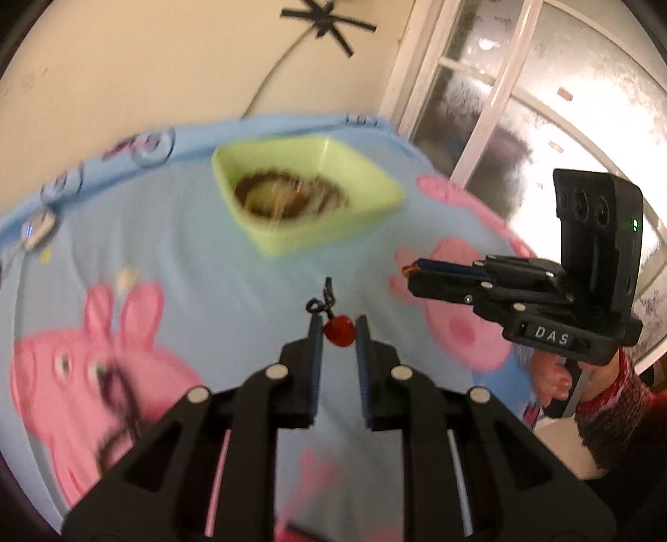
<question>Checking: how far is point (177, 158) from point (403, 389)? Give it in centimeters. Round it.</question>
<answer>Close to 40 cm.</answer>
<question>Checking: how far is point (470, 364) from point (120, 210)? Give it in centimeters. Round it.</question>
<answer>Close to 42 cm.</answer>
<question>Checking: how far is point (370, 301) from point (350, 63)? Give it in centimeters. Round it.</question>
<answer>Close to 50 cm.</answer>
<question>Say which is more distant from the camera: point (350, 63) or point (120, 210).</question>
<answer>Point (350, 63) sits farther back.</answer>
